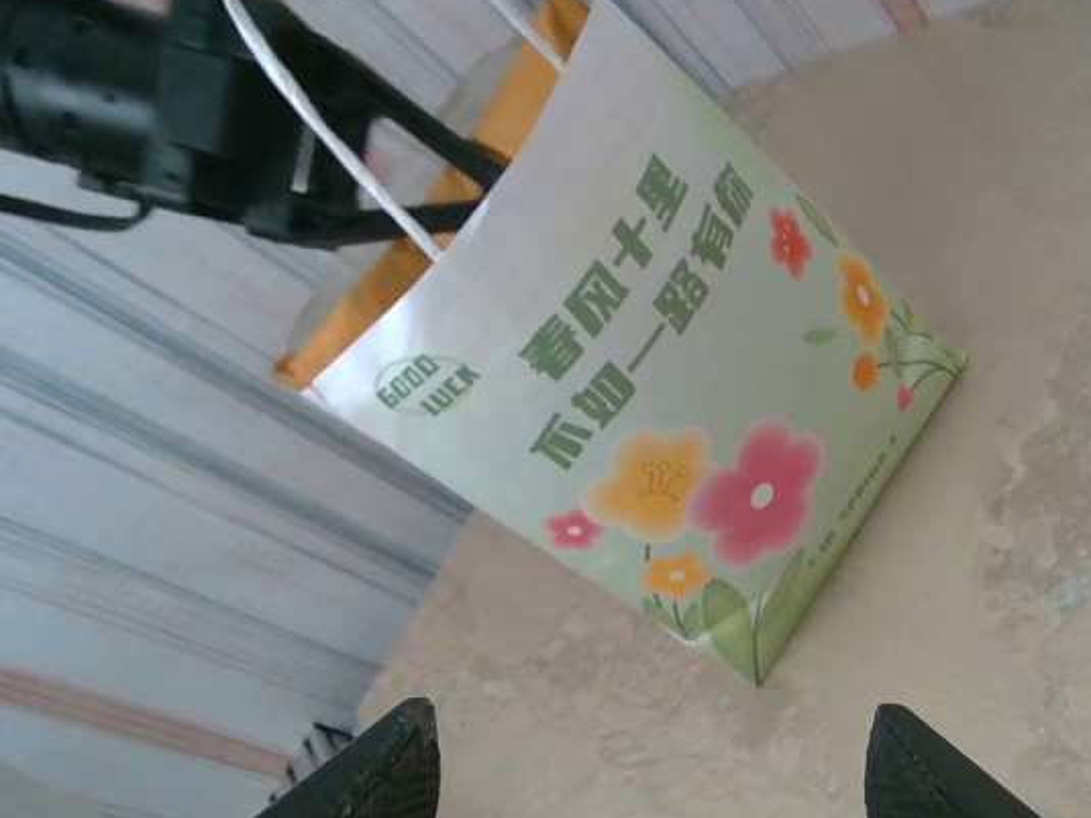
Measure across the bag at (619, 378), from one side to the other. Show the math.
Actual size: about 18.0 cm
Edges: (515, 532), (768, 161)
Size in pixels = sqrt((768 - 515)^2 + (532 - 161)^2) = 449 px
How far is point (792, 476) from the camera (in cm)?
35.3
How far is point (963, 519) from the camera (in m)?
0.38
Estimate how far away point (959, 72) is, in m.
0.55
